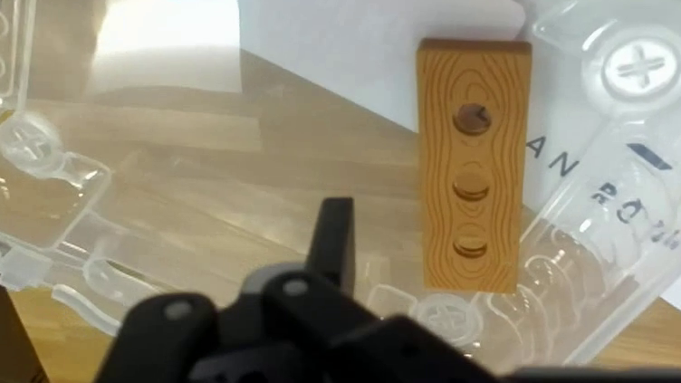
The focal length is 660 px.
- Give me the range from the camera to the surface at 363,30. In centimeters, please.
- about 23.3 cm
- distance the surface at 206,242 and the surface at 372,119
In centimeters, please.
- about 10.8 cm
- How much deeper does the surface at 12,112 sit in the image than the surface at 403,39, in centimeters?
- about 6.6 cm
